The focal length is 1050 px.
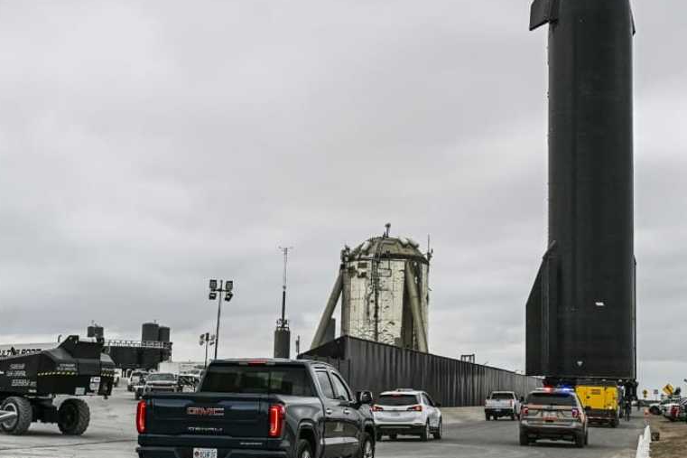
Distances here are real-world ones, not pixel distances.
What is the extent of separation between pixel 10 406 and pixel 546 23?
3504 centimetres

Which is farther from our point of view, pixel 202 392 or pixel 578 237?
pixel 578 237

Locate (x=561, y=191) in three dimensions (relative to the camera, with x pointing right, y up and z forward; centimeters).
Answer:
(1047, 181, 4971)

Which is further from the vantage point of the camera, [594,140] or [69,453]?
[594,140]

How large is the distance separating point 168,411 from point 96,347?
1779 cm

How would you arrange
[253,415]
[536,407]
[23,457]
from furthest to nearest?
[536,407] > [23,457] > [253,415]

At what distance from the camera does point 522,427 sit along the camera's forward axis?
2947 cm

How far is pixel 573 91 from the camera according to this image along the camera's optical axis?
4983 cm

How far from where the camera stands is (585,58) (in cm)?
5004

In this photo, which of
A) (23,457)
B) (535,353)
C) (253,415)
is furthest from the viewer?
(535,353)

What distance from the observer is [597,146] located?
160ft

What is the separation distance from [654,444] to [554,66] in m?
22.5

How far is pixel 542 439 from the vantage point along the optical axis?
111ft

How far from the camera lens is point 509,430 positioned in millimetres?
42123

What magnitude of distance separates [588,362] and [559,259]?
5.02 m

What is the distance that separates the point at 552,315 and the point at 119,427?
22.6 metres

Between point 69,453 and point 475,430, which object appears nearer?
point 69,453

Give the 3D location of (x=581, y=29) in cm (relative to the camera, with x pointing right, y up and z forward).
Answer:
(1161, 973, 5032)

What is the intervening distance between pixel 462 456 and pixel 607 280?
87.5 feet

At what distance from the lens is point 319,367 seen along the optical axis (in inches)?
605

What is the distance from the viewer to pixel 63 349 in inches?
1181

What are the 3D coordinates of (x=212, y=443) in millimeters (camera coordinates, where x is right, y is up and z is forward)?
(-1632, -2676, 13288)

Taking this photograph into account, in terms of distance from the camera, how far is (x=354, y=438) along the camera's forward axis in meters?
16.1
